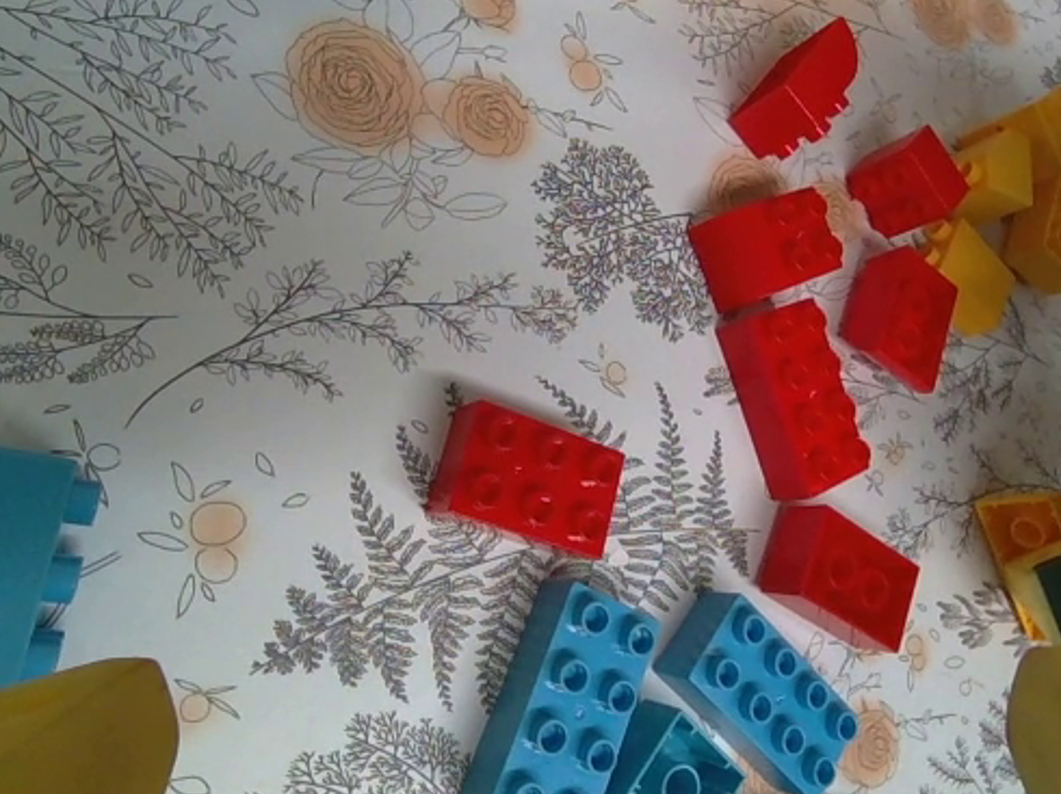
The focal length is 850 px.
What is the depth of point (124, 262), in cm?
20.7
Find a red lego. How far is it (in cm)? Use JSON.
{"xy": [520, 477], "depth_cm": 22.8}
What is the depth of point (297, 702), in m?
0.210
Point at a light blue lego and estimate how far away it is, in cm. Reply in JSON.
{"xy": [551, 743], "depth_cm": 21.9}
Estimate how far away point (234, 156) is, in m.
0.225
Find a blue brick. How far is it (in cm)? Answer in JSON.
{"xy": [728, 663], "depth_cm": 24.8}
